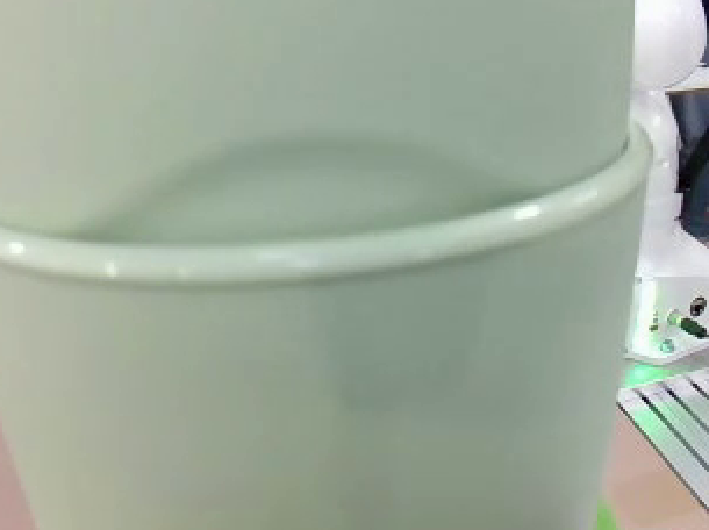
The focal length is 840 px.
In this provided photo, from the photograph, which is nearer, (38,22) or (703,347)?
(38,22)

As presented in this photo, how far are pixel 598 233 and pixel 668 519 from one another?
417 millimetres

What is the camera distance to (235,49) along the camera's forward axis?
60 millimetres

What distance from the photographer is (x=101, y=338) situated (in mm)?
69

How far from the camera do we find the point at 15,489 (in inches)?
20.43

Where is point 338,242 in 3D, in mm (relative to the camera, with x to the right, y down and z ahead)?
(-1, -2, 66)

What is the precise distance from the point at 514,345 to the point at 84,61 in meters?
0.044

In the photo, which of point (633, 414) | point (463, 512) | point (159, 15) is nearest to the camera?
point (159, 15)

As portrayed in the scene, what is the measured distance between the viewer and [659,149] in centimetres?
80.5

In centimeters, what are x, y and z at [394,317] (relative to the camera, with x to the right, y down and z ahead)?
(0.3, 0.4, 6.8)

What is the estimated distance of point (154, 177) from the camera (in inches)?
2.53

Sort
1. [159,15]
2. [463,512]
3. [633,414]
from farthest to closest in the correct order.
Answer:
[633,414] → [463,512] → [159,15]

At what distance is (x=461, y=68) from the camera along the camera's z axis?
0.064 meters

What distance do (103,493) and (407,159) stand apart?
0.145ft

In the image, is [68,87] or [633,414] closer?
[68,87]

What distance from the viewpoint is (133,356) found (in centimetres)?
6.9

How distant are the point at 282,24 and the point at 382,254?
0.019m

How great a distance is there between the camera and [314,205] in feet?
0.213

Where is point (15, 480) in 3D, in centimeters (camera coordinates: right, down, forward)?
(-23.0, 14.9, 53.0)

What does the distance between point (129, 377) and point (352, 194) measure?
0.082 ft

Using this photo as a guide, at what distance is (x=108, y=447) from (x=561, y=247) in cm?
4.5

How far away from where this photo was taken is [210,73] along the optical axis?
0.061m
